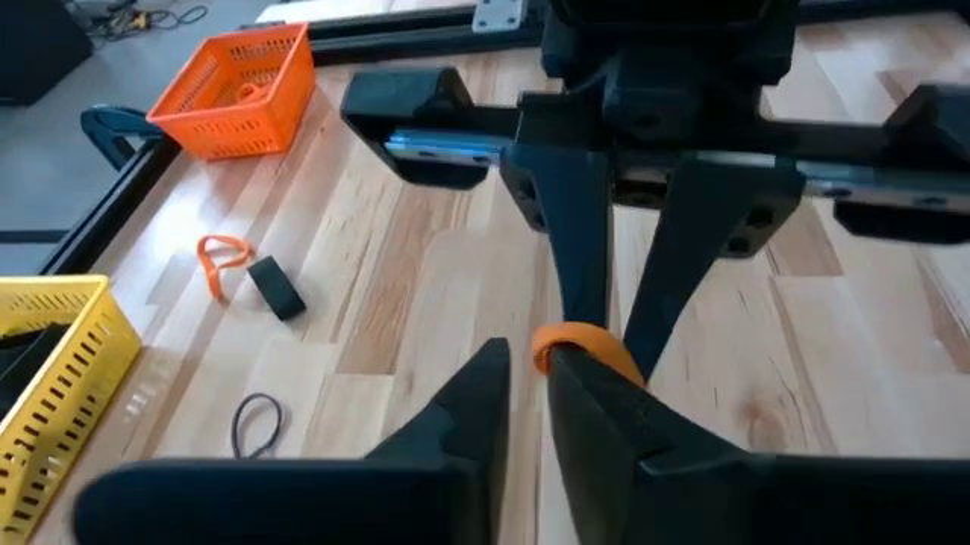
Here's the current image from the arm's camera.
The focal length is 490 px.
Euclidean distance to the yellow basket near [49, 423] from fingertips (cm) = 29.7
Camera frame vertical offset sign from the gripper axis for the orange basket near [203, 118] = up
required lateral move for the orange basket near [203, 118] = left
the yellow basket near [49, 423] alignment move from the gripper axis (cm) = 24.8 left and 10.9 down
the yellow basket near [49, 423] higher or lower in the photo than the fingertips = lower
